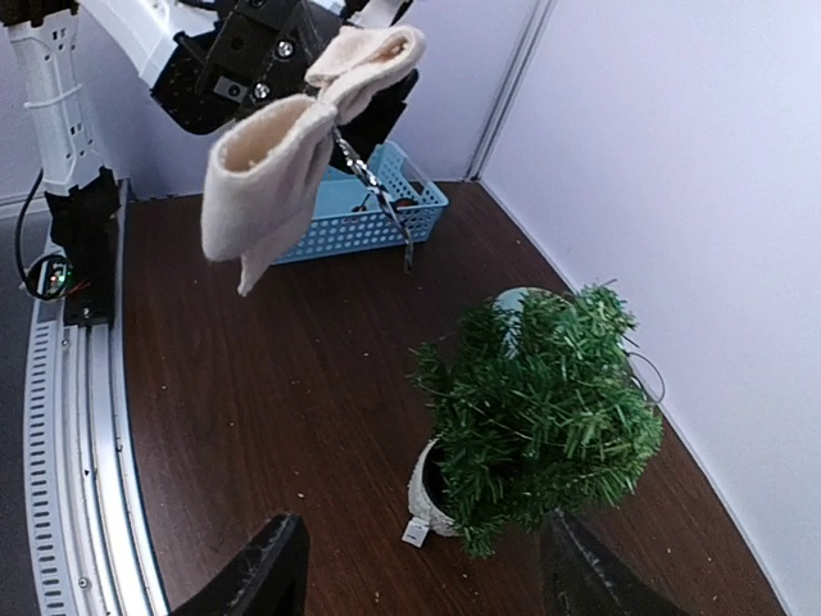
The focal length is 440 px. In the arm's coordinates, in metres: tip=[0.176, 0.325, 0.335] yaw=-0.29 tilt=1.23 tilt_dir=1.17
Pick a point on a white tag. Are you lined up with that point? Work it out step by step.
White tag: pixel (417, 529)
Going straight down, the gripper lands: below the image
Offset right in the image ≈ 0.080 m
Offset up in the image ≈ 0.091 m
Image right, in the arm's axes = (cos(yaw), sin(yaw)) = (cos(-0.29), sin(-0.29)) = (0.958, -0.286)
Image up, in the arm's axes = (-sin(yaw), cos(yaw)) = (0.286, 0.958)
Move = offset right × image right + offset up × image up = 0.080 × (0.958, -0.286) + 0.091 × (0.286, 0.958) = (0.103, 0.064) m
Goal = tip + move = (0.176, 0.325) + (0.103, 0.064) = (0.279, 0.389) m
Length of the move = √(0.103² + 0.064²) = 0.121 m
Lined up (within 0.02 m)? 0.121 ≥ 0.02, so no
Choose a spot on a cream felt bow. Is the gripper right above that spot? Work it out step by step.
Cream felt bow: pixel (270, 161)
Going straight down, the gripper lands: below the image
Offset right in the image ≈ -0.052 m
Offset up in the image ≈ 0.067 m
Image right, in the arm's axes = (cos(yaw), sin(yaw)) = (cos(-0.29), sin(-0.29)) = (0.958, -0.286)
Image up, in the arm's axes = (-sin(yaw), cos(yaw)) = (0.286, 0.958)
Move = offset right × image right + offset up × image up = -0.052 × (0.958, -0.286) + 0.067 × (0.286, 0.958) = (-0.031, 0.079) m
Goal = tip + move = (0.176, 0.325) + (-0.031, 0.079) = (0.145, 0.404) m
Length of the move = √((-0.031)² + 0.079²) = 0.085 m
Lined up (within 0.02 m)? 0.085 ≥ 0.02, so no
